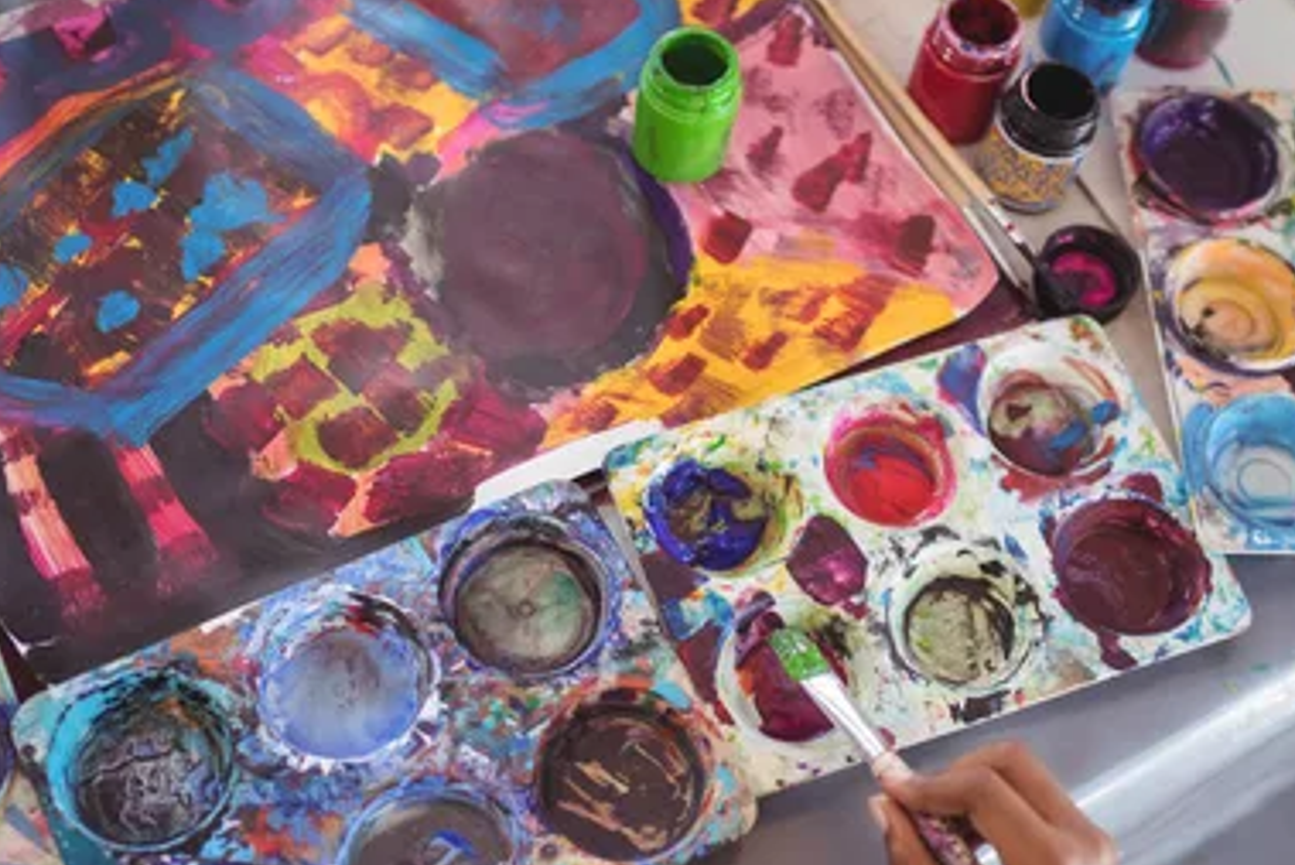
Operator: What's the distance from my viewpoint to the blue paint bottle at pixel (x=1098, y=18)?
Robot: Roughly 79.9 centimeters
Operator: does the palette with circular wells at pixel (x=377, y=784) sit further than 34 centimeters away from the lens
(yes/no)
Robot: Yes
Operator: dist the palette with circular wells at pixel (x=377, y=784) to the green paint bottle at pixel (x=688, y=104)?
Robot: Roughly 29.1 centimeters
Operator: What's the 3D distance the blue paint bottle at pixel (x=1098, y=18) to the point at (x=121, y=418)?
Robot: Roughly 42.6 centimeters
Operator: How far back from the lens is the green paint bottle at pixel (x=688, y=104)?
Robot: Roughly 76.2 centimeters
